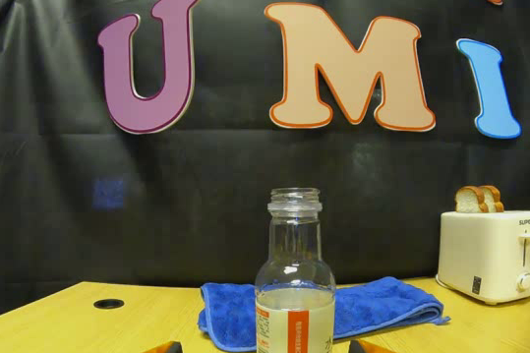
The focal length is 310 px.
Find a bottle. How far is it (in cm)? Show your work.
Position in the image: (297, 276)
Edge pixels: (256, 297), (333, 297)
Span in the image = 333 - 256 = 77 px
True span ≈ 5.1 cm
Depth = focal length * true span / span in the image = 310 * 5.1 / 77 = 20.5 cm
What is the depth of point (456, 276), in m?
0.462
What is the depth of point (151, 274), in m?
0.570
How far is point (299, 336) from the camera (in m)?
0.190
